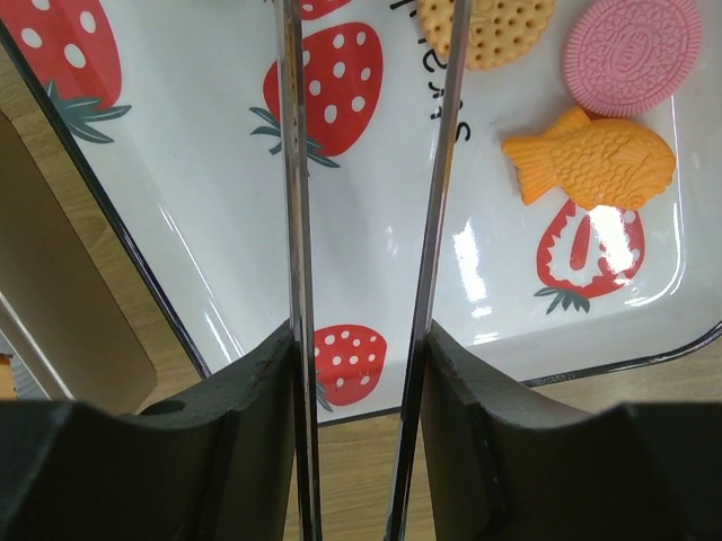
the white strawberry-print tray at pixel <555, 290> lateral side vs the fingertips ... Right.
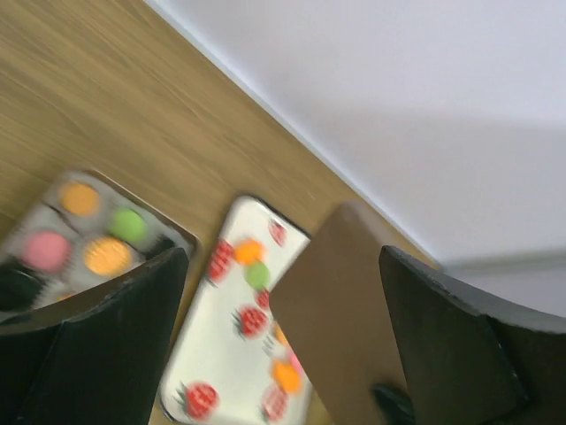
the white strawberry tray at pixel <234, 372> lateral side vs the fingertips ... Left.
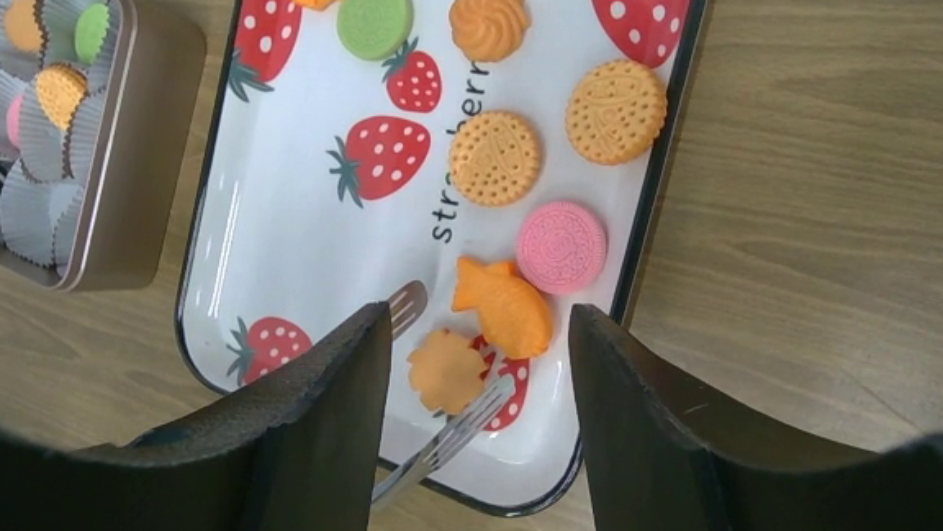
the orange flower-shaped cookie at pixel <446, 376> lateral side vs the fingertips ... Left.
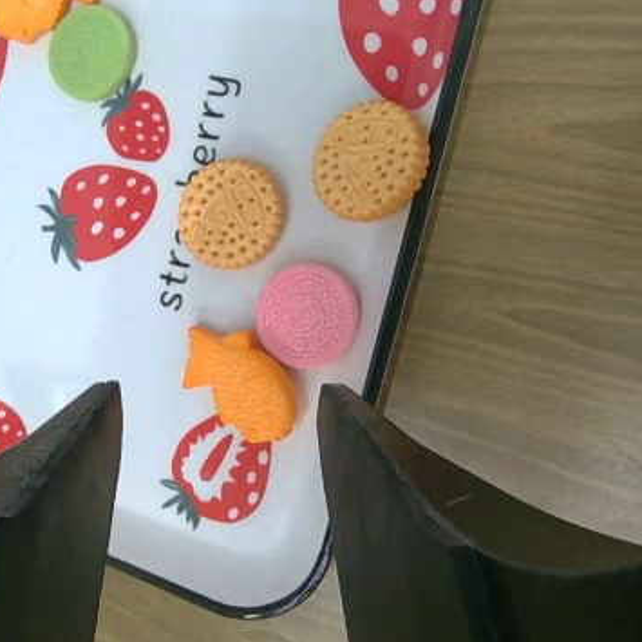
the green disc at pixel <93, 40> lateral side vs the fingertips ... Left.
